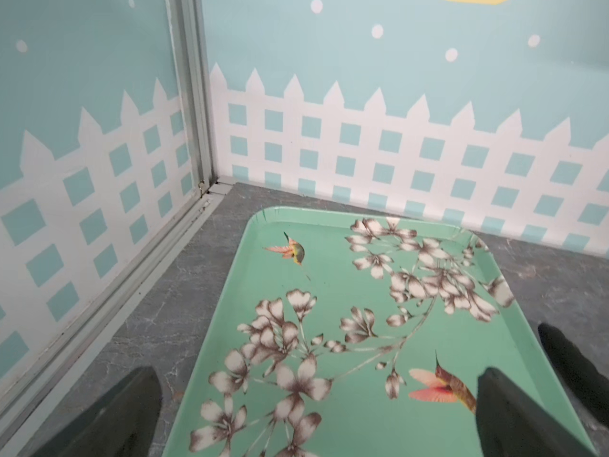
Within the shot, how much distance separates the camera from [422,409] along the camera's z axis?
0.878 feet

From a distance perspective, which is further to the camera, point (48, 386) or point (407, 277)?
point (407, 277)

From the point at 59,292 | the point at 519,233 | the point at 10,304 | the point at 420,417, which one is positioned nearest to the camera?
the point at 420,417

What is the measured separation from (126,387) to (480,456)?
267 mm

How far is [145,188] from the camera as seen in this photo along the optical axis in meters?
0.440

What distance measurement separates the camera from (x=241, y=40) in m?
0.436

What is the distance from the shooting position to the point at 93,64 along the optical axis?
1.054ft

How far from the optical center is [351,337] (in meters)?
0.313

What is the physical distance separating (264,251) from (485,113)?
334 millimetres

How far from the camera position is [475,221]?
494 millimetres

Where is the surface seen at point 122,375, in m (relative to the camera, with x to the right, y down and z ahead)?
(-0.153, 0.115, 0.284)

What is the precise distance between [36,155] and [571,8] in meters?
0.562

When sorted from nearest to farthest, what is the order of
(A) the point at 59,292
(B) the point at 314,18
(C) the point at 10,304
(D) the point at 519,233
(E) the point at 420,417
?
(E) the point at 420,417 < (C) the point at 10,304 < (A) the point at 59,292 < (B) the point at 314,18 < (D) the point at 519,233

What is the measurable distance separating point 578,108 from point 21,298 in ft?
2.099

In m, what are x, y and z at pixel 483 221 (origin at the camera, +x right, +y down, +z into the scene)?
(0.280, -0.012, 0.490)

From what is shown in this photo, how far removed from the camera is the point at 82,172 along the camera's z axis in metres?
0.339

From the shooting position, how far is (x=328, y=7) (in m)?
0.389

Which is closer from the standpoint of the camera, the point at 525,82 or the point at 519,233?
the point at 525,82

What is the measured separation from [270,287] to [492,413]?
0.926 ft

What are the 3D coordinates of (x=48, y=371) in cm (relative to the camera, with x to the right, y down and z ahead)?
(-22.4, 11.6, 29.6)

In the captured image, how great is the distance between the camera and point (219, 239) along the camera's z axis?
1.356 feet

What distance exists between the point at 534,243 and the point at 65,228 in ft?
1.894

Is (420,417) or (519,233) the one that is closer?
(420,417)
